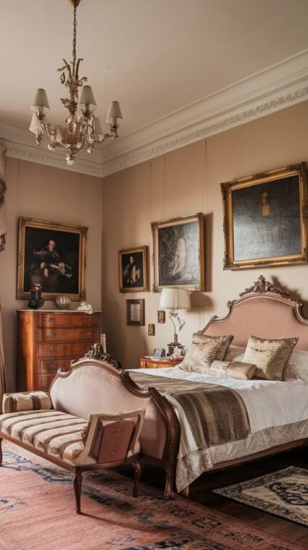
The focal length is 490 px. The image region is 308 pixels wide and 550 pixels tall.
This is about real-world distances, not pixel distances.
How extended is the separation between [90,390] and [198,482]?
45.6 inches

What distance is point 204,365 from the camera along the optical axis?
5.02 metres

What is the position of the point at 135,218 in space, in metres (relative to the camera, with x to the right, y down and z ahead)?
(-0.28, -0.83, 7.40)

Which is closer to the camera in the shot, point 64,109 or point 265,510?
point 265,510

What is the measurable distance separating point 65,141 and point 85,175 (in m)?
3.87

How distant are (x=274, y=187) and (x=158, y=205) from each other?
200cm

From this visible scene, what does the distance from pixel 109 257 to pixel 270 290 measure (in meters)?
3.20

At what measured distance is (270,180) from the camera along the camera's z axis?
5504 millimetres

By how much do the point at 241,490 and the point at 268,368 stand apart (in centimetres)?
132

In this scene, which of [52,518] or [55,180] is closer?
[52,518]

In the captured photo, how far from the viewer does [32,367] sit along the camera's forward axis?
20.8ft

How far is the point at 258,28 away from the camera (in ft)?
15.7

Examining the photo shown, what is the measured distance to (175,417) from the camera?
3.32m

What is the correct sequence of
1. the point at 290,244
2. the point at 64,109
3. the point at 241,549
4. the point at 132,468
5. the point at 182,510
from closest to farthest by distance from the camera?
the point at 241,549 < the point at 182,510 < the point at 132,468 < the point at 290,244 < the point at 64,109

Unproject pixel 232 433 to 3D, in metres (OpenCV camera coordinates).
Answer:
(0.59, 1.18, 3.57)

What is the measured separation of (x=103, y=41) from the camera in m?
4.93

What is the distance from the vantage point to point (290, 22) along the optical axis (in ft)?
15.4

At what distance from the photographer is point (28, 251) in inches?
277

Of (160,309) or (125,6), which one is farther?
(160,309)

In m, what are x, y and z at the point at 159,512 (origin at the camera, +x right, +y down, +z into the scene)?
(0.04, 1.55, 3.06)

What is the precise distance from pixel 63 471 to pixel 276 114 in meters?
4.37

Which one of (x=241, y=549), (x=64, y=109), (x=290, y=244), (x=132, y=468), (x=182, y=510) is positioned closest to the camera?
(x=241, y=549)

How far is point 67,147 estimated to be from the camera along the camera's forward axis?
4.14m
